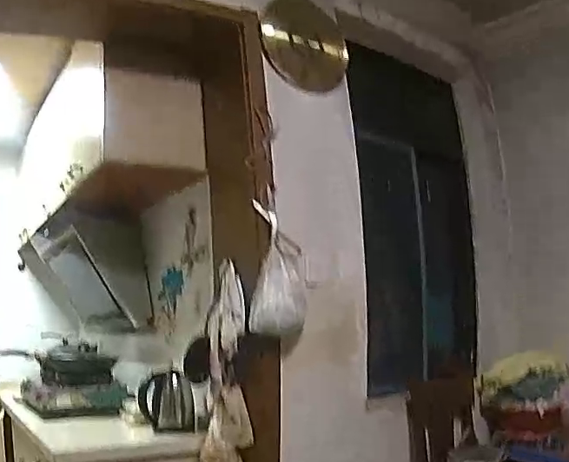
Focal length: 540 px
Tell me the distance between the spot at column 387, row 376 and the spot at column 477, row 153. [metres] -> 1.196 metres
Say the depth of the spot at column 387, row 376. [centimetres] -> 181.0 centimetres
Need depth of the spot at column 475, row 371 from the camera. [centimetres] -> 224.4 centimetres
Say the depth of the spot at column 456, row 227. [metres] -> 2.285 metres
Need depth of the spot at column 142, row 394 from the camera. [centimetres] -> 164.6 centimetres
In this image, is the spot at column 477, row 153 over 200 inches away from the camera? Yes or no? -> no
